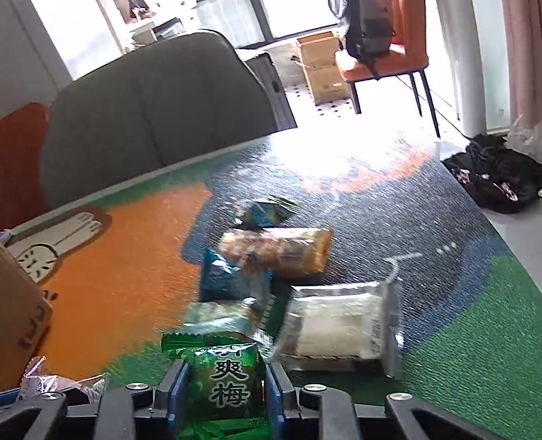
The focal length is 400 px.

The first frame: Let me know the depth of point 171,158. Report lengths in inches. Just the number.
29.3

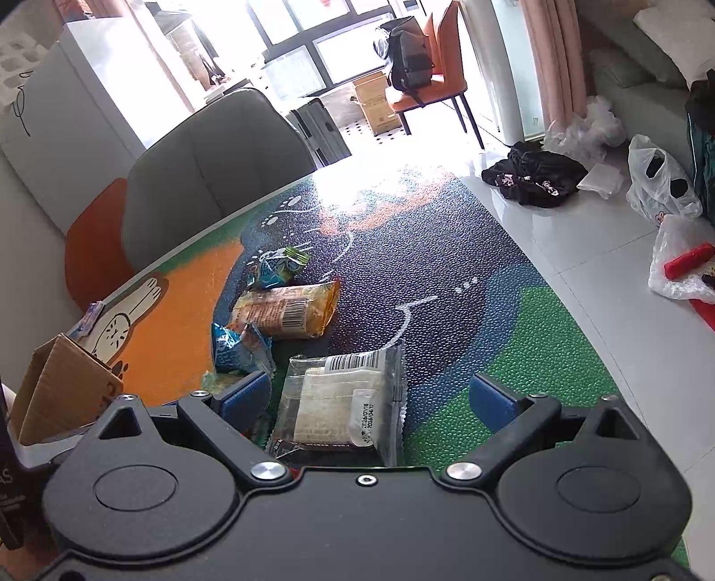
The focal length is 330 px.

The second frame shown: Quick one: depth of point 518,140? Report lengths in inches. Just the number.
60.2

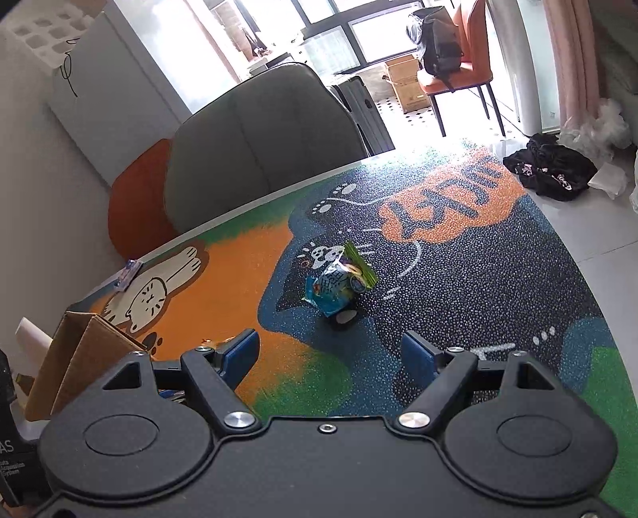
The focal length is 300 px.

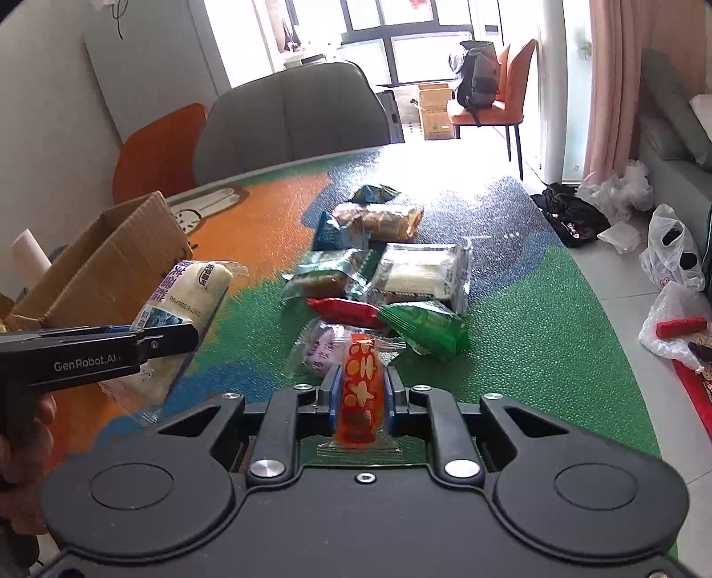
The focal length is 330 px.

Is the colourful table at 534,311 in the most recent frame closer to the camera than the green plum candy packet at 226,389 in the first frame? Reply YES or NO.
NO.

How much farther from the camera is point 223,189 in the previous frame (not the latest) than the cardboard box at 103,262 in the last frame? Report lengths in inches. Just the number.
15.2

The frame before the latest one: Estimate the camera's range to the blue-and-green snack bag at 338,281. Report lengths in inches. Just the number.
8.8

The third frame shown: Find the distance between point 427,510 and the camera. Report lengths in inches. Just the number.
1.3

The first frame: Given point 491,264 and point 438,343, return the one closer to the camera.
point 438,343

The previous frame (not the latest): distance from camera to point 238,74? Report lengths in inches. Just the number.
43.5

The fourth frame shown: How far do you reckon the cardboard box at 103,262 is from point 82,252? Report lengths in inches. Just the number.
6.4

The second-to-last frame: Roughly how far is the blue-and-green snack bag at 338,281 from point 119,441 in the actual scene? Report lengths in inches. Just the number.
7.5

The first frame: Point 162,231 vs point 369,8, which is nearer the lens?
point 162,231

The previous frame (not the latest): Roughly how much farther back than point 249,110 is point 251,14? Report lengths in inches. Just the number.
59.1

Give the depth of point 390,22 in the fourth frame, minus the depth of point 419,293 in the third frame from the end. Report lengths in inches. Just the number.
78.7

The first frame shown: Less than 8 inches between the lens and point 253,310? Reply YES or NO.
NO.

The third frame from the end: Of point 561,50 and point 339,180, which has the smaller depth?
point 339,180

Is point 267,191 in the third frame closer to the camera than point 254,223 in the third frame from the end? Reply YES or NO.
NO.

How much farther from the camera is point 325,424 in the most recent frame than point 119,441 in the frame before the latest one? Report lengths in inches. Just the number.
2.1

